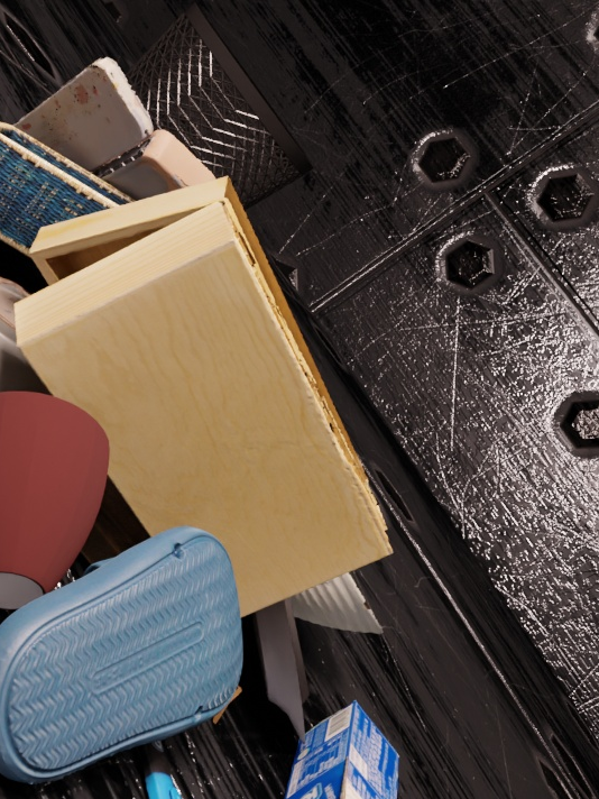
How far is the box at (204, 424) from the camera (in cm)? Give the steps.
Edge pixels: (102, 210), (280, 599)
Real size ≈ 25.4 cm
Apparent size = √((280 - 102)² + (599 - 210)²) = 428 px
Focal length ≈ 1030 px
Distance from the camera = focal length × real size / apparent size = 1030 × 25.4 / 428 = 61.1 cm
